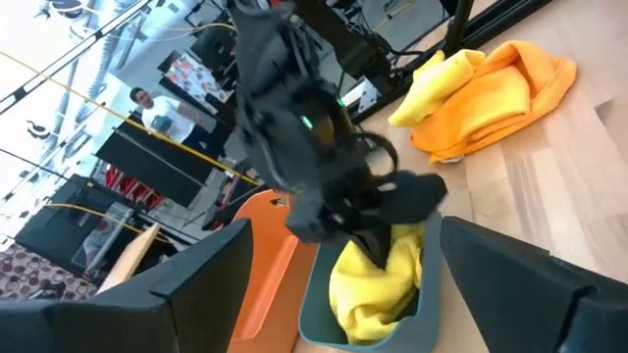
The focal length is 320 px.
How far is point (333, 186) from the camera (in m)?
0.290
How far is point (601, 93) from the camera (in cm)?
34.9
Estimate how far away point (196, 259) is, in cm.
7.5
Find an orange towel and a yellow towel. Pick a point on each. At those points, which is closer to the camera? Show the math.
Orange towel: at (515, 88), depth ≈ 39.9 cm
Yellow towel: at (371, 292), depth ≈ 33.3 cm
Comparison: 33.3 < 39.9
Closer to the camera: yellow towel
